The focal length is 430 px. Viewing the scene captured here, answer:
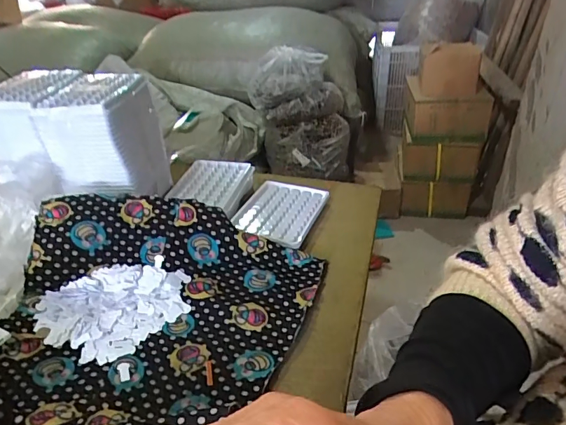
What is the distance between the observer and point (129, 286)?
422mm

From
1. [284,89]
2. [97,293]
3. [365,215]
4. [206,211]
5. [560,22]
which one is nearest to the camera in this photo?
[97,293]

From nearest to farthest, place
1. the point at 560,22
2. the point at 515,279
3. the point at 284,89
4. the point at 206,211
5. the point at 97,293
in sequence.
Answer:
the point at 515,279
the point at 97,293
the point at 206,211
the point at 560,22
the point at 284,89

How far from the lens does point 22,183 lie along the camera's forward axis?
46.4 centimetres

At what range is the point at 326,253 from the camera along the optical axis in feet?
1.609

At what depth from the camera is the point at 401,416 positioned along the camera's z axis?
212 millimetres

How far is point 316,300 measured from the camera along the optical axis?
0.425 metres

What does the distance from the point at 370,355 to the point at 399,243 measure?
0.815 m

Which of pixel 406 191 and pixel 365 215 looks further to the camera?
pixel 406 191

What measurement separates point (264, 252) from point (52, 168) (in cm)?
26.8

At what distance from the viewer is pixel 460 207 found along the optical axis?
1.930m

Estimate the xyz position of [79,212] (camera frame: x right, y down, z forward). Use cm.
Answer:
(-21.2, 0.0, 44.3)

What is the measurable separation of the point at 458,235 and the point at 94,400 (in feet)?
5.791

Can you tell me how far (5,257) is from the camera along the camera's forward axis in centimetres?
40.4

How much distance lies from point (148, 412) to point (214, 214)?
20.6 centimetres

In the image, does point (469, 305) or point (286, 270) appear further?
point (286, 270)

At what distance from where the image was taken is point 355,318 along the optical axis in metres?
0.407

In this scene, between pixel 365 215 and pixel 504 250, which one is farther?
pixel 365 215

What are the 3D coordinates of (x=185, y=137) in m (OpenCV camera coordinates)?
(-0.381, -0.291, 1.661)

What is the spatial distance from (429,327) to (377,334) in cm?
76.7

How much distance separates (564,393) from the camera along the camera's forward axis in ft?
0.888

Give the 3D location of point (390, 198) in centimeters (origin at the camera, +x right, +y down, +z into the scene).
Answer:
(45.2, -6.0, 179.1)

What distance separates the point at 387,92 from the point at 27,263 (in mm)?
2602
